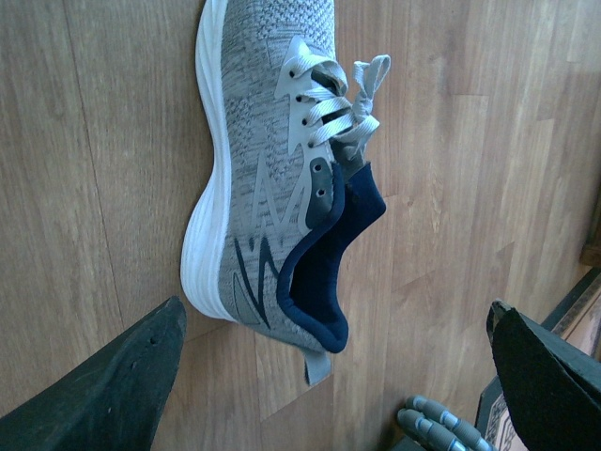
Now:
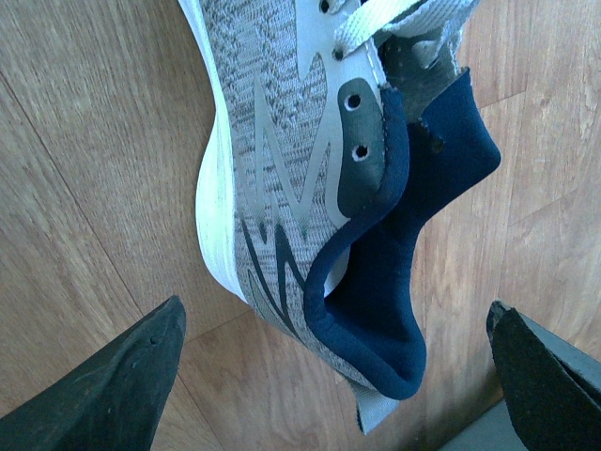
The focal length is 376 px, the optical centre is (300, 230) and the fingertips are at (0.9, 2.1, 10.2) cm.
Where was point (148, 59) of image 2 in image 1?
[176, 134]
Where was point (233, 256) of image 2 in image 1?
[219, 267]
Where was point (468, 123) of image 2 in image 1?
[370, 188]
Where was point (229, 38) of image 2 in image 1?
[246, 129]
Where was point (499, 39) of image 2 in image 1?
[381, 159]
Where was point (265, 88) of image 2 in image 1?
[266, 158]
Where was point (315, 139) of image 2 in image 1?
[295, 185]
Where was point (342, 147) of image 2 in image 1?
[311, 189]
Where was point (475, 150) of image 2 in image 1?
[374, 202]
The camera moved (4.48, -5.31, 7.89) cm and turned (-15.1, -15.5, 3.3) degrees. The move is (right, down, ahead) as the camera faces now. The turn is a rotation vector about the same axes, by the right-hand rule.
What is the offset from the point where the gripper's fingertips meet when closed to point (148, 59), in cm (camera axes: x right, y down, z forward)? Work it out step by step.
Same point in image 1: (176, 134)
Lens distortion: small
Corrected for the turn = (176, 134) rotated by (15.1, 15.5, -3.3) degrees = (267, 32)
Parallax in x = 267 - 148 = 119 px
Pixels from centre = 267 - 300 = -33 px
Depth = (focal length * move right - pixels from centre * move ahead) / parallax = (376 * 4.48 - (-33) * 7.89) / 119 = (1684.48 - (-260.37)) / 119 = 1944.85 / 119 = 16.3 cm
Right of the camera = (x - centre x) * depth / focal length = (148 - 300) * 16.3 / 376 = -6.6 cm
Down from the camera = (y - centre y) * depth / focal length = (59 - 230) * 16.3 / 376 = -7.4 cm
From the fingertips = (right, down, depth) - fingertips = (-6.6, -7.4, 16.3) - (0.9, 2.1, 10.2) = (-7.5, -9.5, 6.1) cm
Between the fingers? no
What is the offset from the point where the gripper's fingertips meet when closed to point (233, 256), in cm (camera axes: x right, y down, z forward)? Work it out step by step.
Same point in image 1: (219, 267)
Lens distortion: small
Corrected for the turn = (219, 267) rotated by (15.1, 15.5, -3.3) degrees = (322, 169)
Parallax in x = 322 - 233 = 89 px
Pixels from centre = 322 - 300 = 22 px
Depth = (focal length * move right - pixels from centre * move ahead) / parallax = (376 * 4.48 - 22 * 7.89) / 89 = (1684.48 - 173.58) / 89 = 1510.9 / 89 = 17.0 cm
Right of the camera = (x - centre x) * depth / focal length = (233 - 300) * 17.0 / 376 = -3.0 cm
Down from the camera = (y - centre y) * depth / focal length = (256 - 230) * 17.0 / 376 = 1.2 cm
From the fingertips = (right, down, depth) - fingertips = (-3.0, 1.2, 17.0) - (0.9, 2.1, 10.2) = (-3.9, -0.9, 6.8) cm
Between the fingers? no
